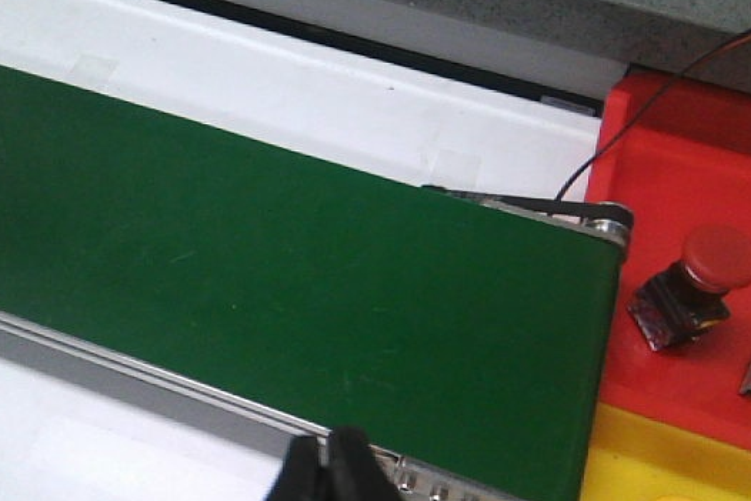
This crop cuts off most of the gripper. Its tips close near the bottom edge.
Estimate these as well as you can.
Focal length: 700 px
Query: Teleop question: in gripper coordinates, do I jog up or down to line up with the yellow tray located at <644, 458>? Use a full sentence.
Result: In gripper coordinates, the vertical direction toward the yellow tray located at <644, 458> is down.
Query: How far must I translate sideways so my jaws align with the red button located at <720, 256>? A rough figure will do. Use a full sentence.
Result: The off-center distance of the red button located at <720, 256> from the gripper centerline is 19cm to the right.
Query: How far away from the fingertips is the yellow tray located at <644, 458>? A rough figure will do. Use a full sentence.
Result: From the end effector fingertips to the yellow tray located at <644, 458> it is 31cm.
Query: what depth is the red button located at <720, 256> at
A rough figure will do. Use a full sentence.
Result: The photo places the red button located at <720, 256> at a depth of 35cm.
